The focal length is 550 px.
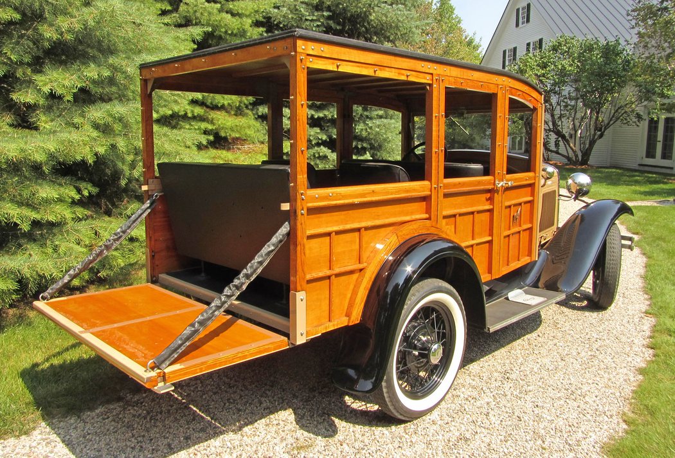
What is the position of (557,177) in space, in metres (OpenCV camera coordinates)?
(2.26, -0.53, 5.71)

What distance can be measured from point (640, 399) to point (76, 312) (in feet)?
11.7

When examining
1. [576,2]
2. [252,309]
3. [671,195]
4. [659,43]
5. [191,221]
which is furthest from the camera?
[576,2]

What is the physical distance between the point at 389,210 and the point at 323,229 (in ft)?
1.81

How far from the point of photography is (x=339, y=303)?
3.00 m

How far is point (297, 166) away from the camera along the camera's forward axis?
267cm

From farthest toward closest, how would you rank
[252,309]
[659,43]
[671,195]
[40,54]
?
[659,43] → [671,195] → [40,54] → [252,309]

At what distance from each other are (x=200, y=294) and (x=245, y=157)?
17.2ft

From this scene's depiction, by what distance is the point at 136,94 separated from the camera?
547 centimetres

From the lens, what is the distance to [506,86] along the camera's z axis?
4.06m

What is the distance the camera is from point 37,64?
4.94m

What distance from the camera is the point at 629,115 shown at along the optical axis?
19203 millimetres

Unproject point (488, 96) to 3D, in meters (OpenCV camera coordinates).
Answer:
(1.29, -1.13, 4.73)

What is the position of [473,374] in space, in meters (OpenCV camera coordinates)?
(0.97, 1.03, 3.94)

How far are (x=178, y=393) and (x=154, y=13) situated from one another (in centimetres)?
543

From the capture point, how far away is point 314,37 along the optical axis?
104 inches

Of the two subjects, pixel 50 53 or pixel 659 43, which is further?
pixel 659 43

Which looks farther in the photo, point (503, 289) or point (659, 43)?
point (659, 43)

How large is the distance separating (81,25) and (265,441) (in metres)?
3.89

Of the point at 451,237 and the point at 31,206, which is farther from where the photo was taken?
the point at 31,206

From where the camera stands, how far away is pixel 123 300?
3.61 m

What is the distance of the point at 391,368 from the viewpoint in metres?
3.06

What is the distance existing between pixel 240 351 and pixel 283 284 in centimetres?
91
